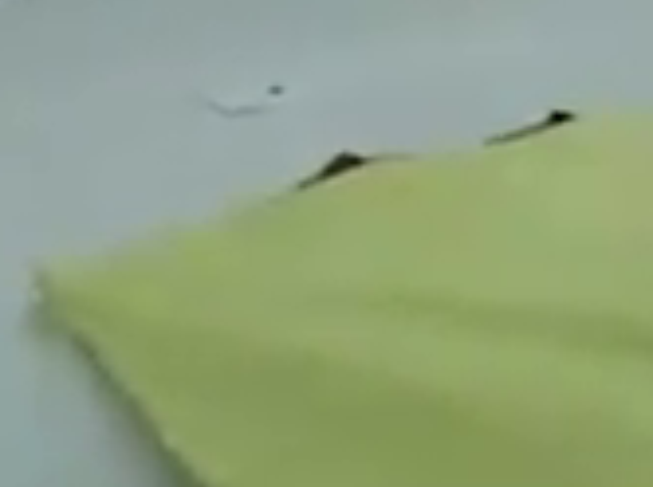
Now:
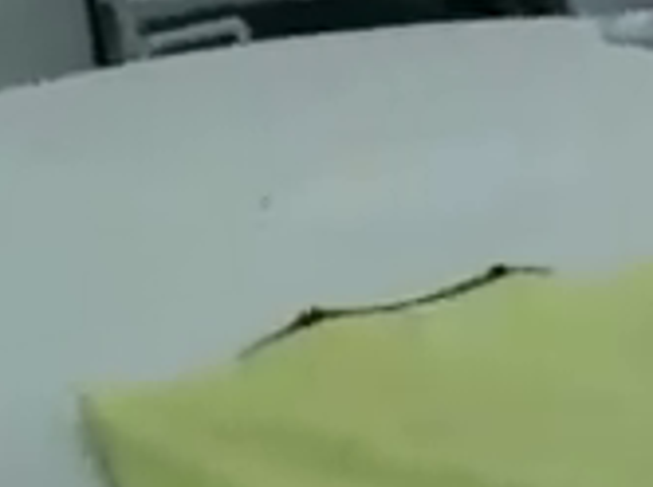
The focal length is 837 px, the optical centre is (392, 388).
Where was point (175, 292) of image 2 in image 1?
[176, 225]
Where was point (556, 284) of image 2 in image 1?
out of view
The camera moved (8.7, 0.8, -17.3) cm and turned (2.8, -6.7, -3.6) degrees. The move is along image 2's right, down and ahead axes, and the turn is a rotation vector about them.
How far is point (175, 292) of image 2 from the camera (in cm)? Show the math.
Same point in image 1: (176, 225)
Lens distortion: too large to triangulate
Estimated depth ≈ 47.8 cm
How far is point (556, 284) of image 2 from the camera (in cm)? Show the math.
Same point in image 1: out of view, so can't triangulate
Estimated depth ≈ 46.7 cm
